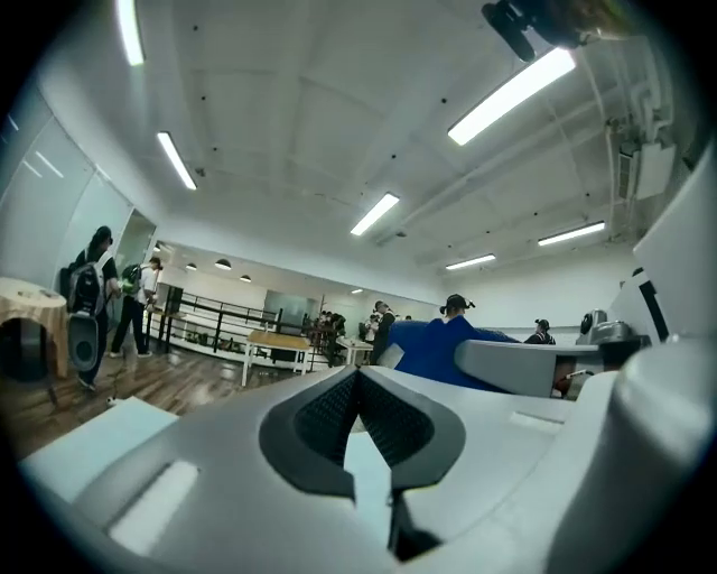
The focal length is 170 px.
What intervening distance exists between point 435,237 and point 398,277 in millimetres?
1542

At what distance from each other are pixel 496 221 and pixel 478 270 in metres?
2.141

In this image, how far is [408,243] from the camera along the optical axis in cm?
434.9

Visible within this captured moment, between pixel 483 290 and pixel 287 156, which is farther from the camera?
pixel 483 290

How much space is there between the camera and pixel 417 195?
2.706 meters

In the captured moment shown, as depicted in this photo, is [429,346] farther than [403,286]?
No

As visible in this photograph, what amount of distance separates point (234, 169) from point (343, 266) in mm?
3133

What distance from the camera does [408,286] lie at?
4.842 metres

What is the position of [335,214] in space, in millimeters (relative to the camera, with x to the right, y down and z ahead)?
(-503, -1631, 3723)

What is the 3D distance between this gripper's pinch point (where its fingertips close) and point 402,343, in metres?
0.056

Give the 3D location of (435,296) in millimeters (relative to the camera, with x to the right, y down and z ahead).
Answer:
(2556, 370, 5265)

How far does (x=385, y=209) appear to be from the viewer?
2.113 m

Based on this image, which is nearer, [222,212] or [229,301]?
[222,212]

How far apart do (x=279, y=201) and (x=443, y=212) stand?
3492mm

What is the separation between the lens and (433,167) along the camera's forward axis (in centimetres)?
210.5

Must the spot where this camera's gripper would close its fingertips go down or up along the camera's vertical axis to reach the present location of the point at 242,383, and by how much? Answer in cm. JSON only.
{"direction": "down", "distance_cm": 137.4}

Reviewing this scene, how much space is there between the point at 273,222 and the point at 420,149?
125.48 inches

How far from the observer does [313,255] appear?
3.785 metres

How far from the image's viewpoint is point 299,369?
124.85 inches

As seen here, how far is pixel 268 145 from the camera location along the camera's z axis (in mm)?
2054

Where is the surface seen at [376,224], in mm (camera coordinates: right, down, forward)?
(453, -1399, 3770)

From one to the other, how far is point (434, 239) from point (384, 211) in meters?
2.144

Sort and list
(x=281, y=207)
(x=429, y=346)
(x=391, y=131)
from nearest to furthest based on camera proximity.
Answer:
(x=429, y=346)
(x=391, y=131)
(x=281, y=207)

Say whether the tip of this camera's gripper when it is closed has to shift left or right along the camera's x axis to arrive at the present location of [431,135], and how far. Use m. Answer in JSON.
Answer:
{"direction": "right", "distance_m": 0.942}

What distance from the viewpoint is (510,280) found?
3559 millimetres

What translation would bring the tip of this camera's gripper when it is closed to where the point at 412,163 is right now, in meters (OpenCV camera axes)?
(0.813, -1.864, 2.016)

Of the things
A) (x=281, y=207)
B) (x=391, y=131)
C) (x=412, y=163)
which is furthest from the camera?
(x=281, y=207)
